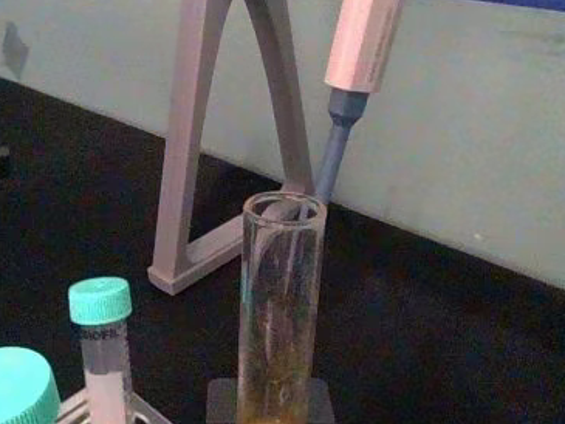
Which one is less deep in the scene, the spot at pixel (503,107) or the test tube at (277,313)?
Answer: The test tube at (277,313).
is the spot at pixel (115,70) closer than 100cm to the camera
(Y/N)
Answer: Y.
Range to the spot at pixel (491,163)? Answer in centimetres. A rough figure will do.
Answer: 42cm.
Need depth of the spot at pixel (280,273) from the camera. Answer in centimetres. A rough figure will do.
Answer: 12cm.
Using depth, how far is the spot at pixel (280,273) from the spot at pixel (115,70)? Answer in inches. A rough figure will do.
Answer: 23in.
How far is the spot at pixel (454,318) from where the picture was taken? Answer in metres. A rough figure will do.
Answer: 0.39m.
